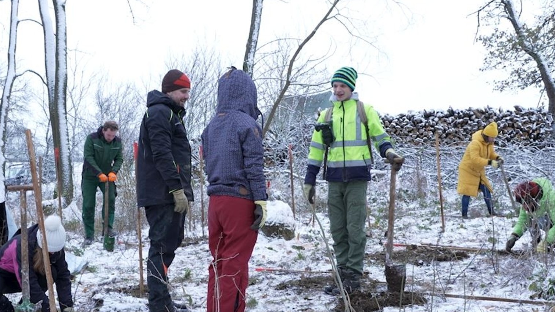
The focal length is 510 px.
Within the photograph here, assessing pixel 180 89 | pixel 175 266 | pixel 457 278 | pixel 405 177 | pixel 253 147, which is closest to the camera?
pixel 253 147

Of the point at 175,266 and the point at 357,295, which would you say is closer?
the point at 357,295

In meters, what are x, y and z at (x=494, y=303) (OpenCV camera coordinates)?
(1.52, 1.04, 3.60)

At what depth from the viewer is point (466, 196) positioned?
8.40 metres

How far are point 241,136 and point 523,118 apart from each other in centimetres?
1306

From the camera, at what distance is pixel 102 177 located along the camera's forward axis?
6581mm

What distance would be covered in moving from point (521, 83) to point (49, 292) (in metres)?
15.4

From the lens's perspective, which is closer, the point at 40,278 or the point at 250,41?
the point at 40,278

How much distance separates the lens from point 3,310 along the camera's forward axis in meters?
3.67

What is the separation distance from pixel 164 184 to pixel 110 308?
1.20 m

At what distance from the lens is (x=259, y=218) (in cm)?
314

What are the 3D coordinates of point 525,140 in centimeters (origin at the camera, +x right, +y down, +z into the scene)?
(664, -40, 1392)

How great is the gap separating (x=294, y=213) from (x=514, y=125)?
7839 millimetres

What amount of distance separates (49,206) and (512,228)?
30.0 ft

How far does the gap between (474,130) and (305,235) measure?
844 centimetres

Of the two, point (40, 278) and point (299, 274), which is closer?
point (40, 278)

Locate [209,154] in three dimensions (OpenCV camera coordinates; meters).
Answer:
(-0.44, -0.01, 3.31)

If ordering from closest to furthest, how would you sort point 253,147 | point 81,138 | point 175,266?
point 253,147 < point 175,266 < point 81,138

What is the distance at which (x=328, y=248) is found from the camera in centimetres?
169

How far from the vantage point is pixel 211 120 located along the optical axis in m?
3.45

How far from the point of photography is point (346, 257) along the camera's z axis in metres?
4.26

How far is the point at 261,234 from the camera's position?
24.0 feet

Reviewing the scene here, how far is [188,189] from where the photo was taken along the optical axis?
152 inches
